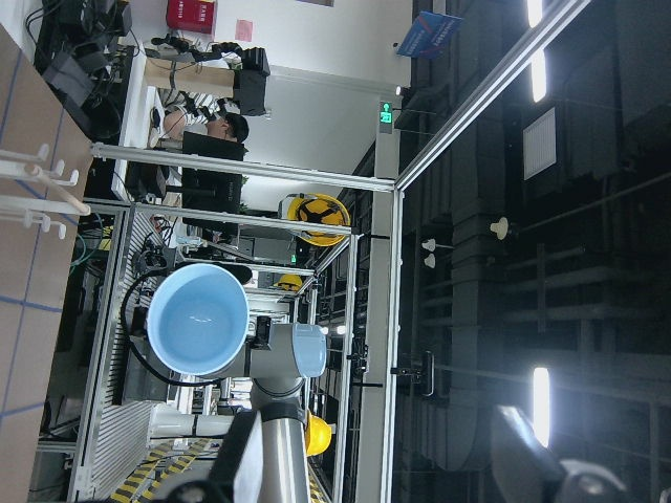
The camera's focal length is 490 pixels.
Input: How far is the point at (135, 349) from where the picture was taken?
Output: 0.500 m from the camera.
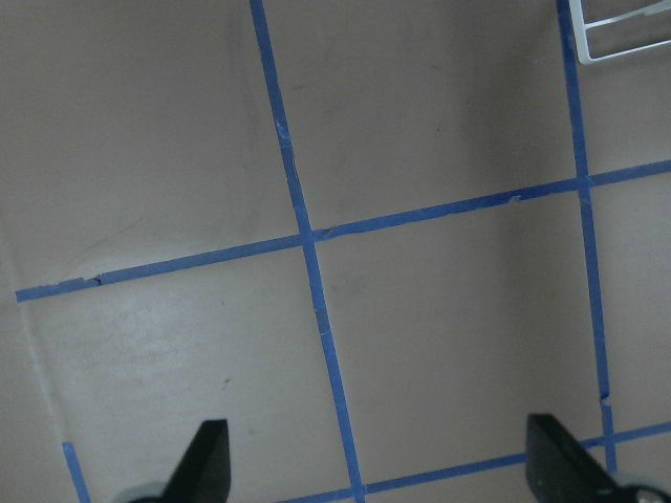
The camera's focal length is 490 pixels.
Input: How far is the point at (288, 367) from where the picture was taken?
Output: 0.431 m from the camera.
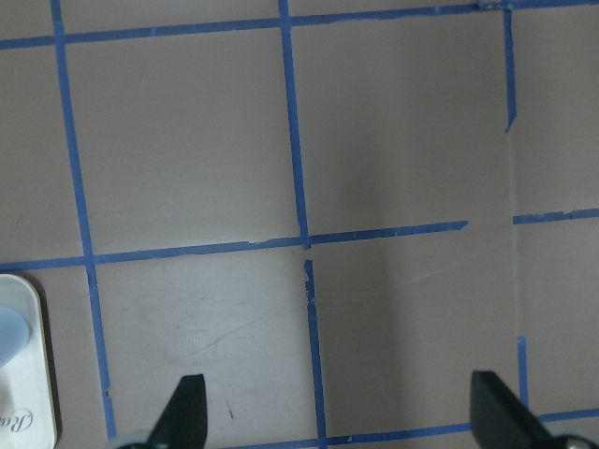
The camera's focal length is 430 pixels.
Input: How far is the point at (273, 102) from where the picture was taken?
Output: 0.476 m from the camera.
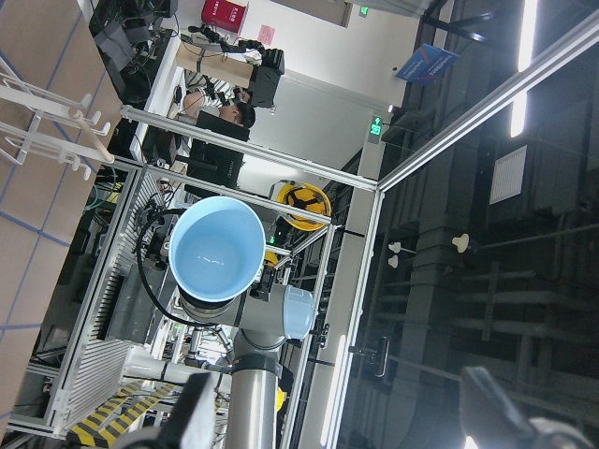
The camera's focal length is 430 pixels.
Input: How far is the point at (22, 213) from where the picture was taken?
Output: 0.971 m from the camera.
